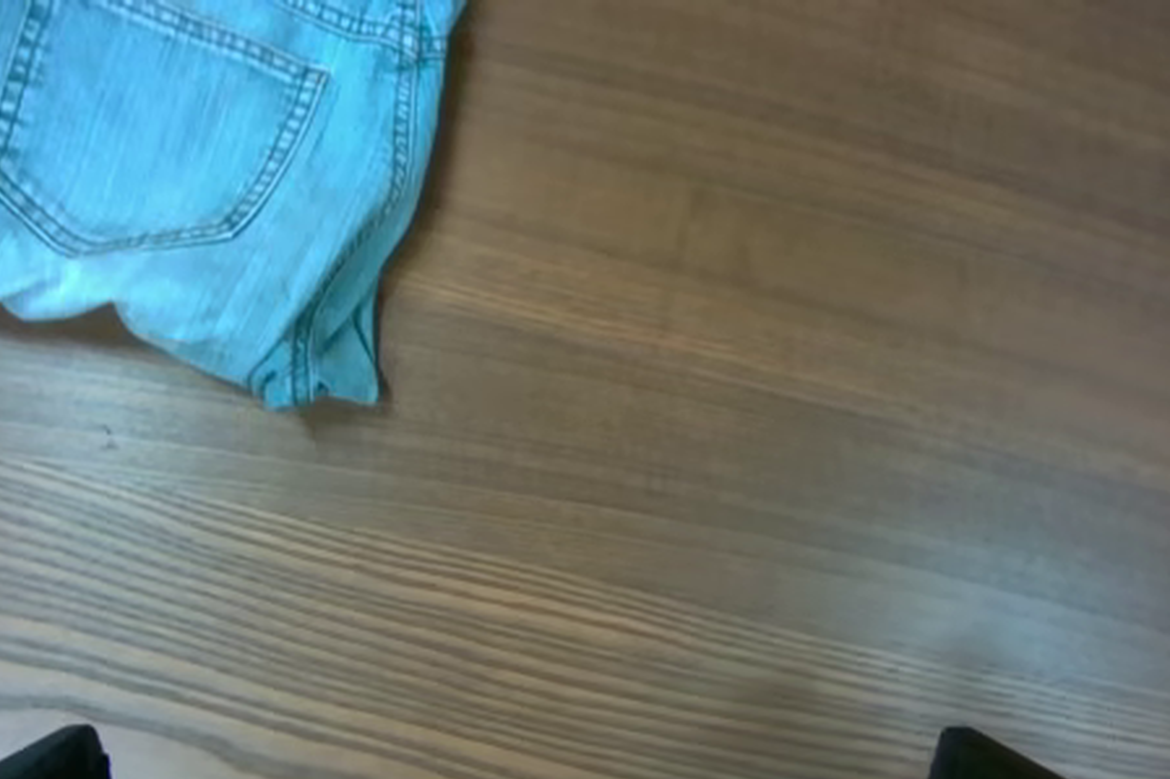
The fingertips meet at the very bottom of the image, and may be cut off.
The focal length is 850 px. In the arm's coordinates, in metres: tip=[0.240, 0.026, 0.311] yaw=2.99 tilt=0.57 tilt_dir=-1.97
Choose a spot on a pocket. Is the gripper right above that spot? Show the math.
Pocket: pixel (155, 108)
Spot straight below the gripper: (422, 602)
Offset right in the picture ~ -0.125 m
Offset up in the picture ~ 0.223 m
Picture right, in the arm's axes = (cos(yaw), sin(yaw)) = (cos(2.99), sin(2.99)) = (-0.989, 0.151)
Picture up, in the arm's axes = (-sin(yaw), cos(yaw)) = (-0.151, -0.989)
Move = offset right * picture right + offset up * picture up = -0.125 * (-0.989, 0.151) + 0.223 * (-0.151, -0.989) = (0.090, -0.239) m
Target = tip + move = (0.240, 0.026) + (0.090, -0.239) = (0.330, -0.213) m
Length of the move = sqrt(0.090**2 + (-0.239)**2) = 0.255 m
Lined up (within 0.02 m)? 0.255 >= 0.02, so no
